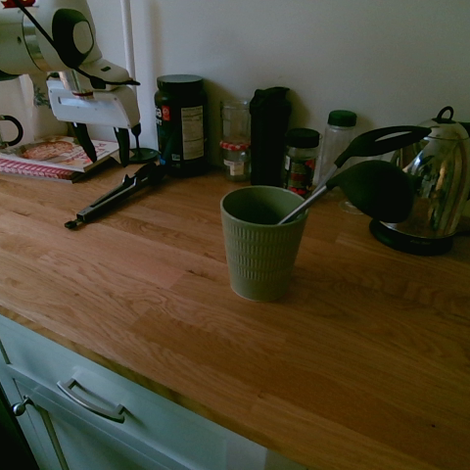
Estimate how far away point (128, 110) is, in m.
0.73
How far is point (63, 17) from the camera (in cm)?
57.8
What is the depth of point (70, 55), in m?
0.60
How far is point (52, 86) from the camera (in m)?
0.76
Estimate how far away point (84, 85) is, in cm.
70.4
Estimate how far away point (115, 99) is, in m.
0.71
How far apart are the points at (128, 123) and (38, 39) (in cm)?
20.9
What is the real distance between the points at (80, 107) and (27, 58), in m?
0.18
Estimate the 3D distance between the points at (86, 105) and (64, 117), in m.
0.08
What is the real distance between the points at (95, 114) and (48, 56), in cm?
17.7
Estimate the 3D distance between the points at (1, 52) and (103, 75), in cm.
16.3
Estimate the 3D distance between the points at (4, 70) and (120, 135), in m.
0.23
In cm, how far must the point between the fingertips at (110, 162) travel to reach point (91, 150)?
4.8
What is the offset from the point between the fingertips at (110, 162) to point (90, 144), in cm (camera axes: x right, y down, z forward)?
-4.0, -3.7, -1.0
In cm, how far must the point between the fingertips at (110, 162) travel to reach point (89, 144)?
5.7
